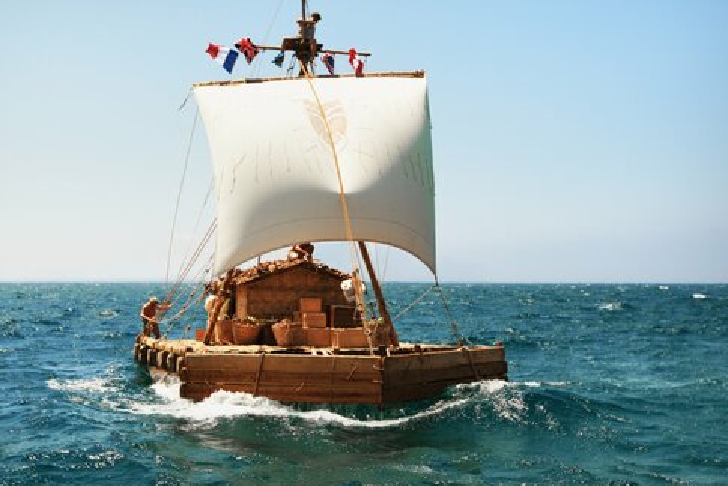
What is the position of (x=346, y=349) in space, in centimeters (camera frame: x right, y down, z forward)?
(-42, 256, 1951)

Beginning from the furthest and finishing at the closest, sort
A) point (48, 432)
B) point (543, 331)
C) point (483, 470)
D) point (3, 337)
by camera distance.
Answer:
point (543, 331)
point (3, 337)
point (48, 432)
point (483, 470)

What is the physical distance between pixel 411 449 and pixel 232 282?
9.51 m

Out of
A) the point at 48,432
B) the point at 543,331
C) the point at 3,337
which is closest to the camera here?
the point at 48,432

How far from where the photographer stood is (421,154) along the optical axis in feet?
83.0

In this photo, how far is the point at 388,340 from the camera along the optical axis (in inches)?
856

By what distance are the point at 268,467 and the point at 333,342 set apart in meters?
6.56

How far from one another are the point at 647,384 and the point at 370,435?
604 inches

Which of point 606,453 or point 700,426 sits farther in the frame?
point 700,426

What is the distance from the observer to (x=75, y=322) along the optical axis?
66.8 metres

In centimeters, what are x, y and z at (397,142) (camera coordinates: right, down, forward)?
(102, -306, 2455)

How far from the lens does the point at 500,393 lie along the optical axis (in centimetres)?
2092

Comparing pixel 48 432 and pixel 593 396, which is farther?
pixel 593 396

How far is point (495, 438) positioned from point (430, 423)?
149 cm

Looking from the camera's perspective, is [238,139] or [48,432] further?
[238,139]

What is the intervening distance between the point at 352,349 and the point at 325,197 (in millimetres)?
5295

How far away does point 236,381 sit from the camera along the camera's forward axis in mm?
18812

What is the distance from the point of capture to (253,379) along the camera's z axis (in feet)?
61.5

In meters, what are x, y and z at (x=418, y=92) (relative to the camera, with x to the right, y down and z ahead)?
(1.75, -4.81, 25.89)

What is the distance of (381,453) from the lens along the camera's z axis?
16.1m

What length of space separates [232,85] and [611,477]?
16.3 metres

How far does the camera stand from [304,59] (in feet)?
93.2

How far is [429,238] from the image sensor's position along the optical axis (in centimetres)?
2498
